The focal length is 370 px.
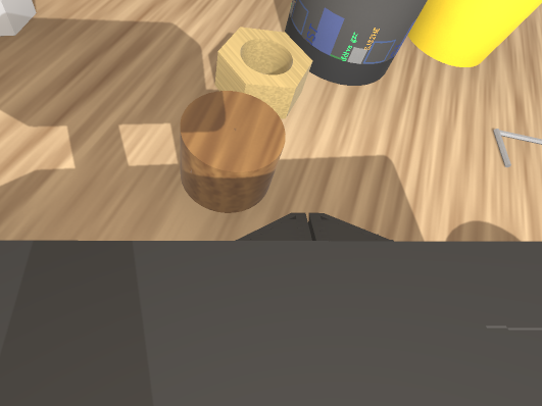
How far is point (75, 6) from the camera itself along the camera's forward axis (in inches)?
7.49

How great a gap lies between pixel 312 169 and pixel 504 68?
17.3cm

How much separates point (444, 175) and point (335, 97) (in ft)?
0.224

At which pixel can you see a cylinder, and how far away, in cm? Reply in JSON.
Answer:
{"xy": [229, 150], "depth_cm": 12.8}

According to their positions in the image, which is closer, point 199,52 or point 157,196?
point 157,196

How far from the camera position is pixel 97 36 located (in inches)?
7.21

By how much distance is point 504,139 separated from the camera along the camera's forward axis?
20.6cm

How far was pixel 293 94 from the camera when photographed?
6.54 inches

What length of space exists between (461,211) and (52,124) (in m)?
0.183

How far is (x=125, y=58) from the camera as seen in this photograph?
0.588 feet

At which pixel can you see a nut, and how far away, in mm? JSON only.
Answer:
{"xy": [266, 60], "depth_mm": 186}

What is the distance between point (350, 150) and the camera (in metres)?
0.179

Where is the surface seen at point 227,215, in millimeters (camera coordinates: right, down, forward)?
(-17, 5, 148)

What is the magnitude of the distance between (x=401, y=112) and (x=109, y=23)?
0.521ft

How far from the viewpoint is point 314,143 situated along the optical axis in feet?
0.579

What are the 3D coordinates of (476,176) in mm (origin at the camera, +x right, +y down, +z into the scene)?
(104, -13, 187)

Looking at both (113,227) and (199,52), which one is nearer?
(113,227)

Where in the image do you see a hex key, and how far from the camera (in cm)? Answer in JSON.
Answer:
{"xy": [535, 141], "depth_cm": 20.8}

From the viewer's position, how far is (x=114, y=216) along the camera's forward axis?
0.456 feet
